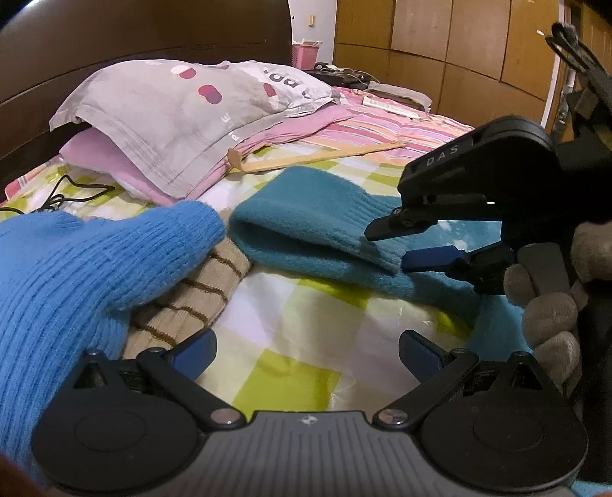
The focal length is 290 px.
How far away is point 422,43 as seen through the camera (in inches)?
56.41

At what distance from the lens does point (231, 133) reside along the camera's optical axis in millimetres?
363

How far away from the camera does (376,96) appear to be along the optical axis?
1.016 m

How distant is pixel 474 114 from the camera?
1611 millimetres

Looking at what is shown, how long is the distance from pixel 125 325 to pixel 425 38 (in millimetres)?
2261

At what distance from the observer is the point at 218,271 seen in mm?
193

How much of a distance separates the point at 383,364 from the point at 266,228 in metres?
0.129

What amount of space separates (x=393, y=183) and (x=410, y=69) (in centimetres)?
189.8

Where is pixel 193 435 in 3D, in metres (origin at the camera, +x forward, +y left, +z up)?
(0.050, 0.025, -0.037)

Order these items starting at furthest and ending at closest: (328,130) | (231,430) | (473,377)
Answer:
1. (328,130)
2. (473,377)
3. (231,430)

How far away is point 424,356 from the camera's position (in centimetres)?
10.8

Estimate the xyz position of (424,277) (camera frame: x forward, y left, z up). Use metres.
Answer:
(0.207, -0.089, -0.010)

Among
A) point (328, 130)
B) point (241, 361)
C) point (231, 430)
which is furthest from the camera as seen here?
point (328, 130)

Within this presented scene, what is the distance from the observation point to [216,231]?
17.5 centimetres

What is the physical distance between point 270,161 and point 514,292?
34.7cm

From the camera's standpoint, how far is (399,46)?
152.1 centimetres

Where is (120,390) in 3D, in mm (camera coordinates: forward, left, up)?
(60, 52, -35)

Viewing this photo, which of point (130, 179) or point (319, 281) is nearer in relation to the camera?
point (319, 281)

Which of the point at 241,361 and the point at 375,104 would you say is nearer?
the point at 241,361

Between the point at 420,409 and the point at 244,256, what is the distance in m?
0.180

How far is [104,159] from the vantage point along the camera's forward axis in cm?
28.3

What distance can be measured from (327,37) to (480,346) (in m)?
2.218

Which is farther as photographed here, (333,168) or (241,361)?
(333,168)
